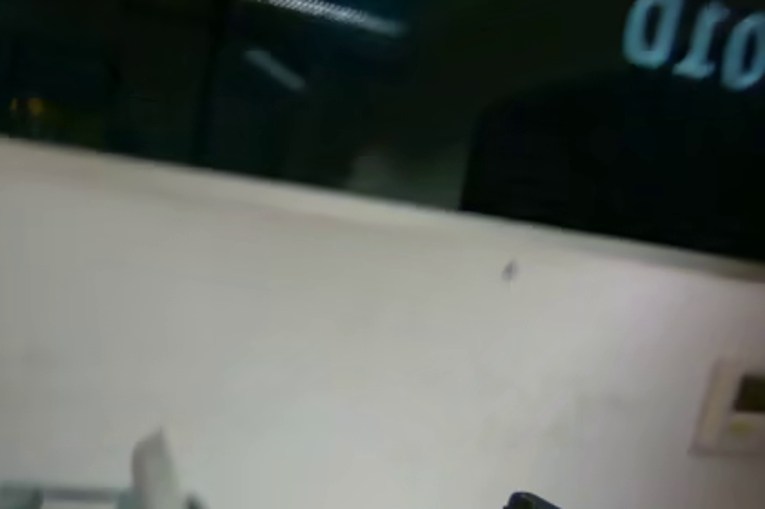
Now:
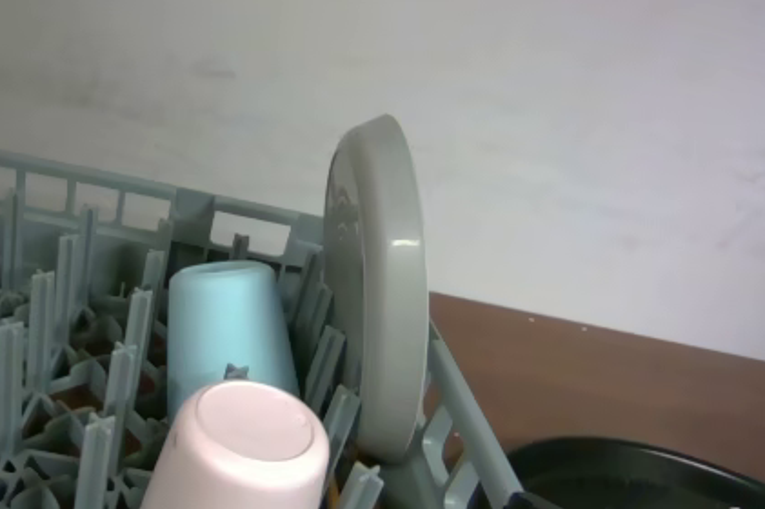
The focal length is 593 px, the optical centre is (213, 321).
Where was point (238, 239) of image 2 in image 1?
out of view
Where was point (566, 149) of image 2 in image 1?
[343, 389]
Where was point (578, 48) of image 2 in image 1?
[330, 315]
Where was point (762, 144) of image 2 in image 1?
[478, 369]
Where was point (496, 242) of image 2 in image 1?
[309, 471]
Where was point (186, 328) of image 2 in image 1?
out of view
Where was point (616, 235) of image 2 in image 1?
[401, 450]
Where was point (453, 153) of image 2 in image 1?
[255, 404]
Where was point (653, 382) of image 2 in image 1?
out of view
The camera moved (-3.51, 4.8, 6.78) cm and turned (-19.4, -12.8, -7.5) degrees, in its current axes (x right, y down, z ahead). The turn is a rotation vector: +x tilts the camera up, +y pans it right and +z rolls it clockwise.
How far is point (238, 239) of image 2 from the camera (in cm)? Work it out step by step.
Same point in image 1: out of view, so can't triangulate
Depth ≈ 45.7 cm
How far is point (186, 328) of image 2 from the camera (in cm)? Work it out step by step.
Same point in image 1: out of view, so can't triangulate
Depth ≈ 30.9 cm
